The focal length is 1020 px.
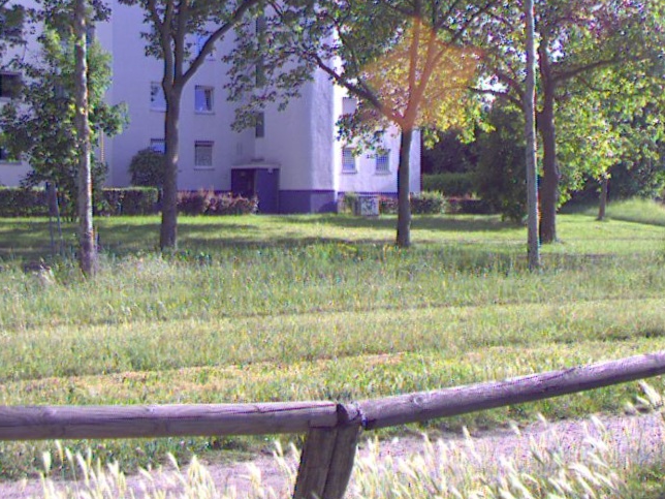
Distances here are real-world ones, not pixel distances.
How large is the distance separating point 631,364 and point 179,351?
3578 mm

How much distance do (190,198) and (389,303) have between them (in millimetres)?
34282

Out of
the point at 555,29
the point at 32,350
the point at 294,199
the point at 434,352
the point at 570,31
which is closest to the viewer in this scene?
the point at 32,350

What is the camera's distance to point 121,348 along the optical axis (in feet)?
27.8

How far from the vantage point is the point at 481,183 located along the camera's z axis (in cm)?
4947

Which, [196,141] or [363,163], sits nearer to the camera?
[196,141]

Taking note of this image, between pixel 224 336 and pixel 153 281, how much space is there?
3514 mm

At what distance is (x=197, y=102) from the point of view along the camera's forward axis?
52.3 meters

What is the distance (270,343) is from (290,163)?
42.9 m

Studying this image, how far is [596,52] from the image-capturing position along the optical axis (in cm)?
3554

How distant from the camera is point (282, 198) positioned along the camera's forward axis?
52.1 metres

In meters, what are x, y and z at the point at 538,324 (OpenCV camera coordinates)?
(2.09, 0.73, 10.75)

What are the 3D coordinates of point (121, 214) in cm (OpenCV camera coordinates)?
(-786, -126, 3725)

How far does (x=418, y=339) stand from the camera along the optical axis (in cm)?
964

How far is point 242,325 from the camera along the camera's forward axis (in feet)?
31.5

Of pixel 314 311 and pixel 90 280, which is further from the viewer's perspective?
pixel 90 280

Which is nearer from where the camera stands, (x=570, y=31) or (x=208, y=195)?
(x=570, y=31)

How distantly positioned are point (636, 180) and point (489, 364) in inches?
2554

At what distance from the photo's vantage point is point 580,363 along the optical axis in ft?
27.4

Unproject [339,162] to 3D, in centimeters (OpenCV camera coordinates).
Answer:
(32, -481, 5878)

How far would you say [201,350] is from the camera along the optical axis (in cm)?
871

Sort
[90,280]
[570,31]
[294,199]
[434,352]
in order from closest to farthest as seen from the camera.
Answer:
[434,352] → [90,280] → [570,31] → [294,199]

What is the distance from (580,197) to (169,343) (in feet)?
195
